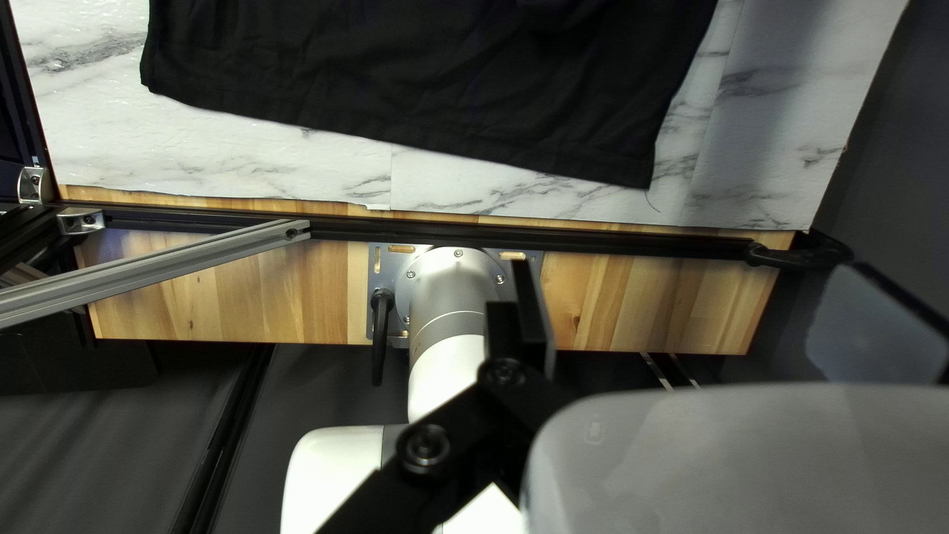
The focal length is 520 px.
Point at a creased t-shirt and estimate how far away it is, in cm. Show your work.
Position in the image: (529, 84)
Edge pixels: (160, 93), (673, 93)
Size in pixels = 673 − 160 = 513 px
Physical size ≈ 46.1 cm
Distance from the camera = focal length × physical size ÷ size in pixels = 520 × 46.1 ÷ 513 = 46.7 cm
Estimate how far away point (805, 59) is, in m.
0.492
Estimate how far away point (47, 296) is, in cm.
35.9
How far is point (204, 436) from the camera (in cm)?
88.8
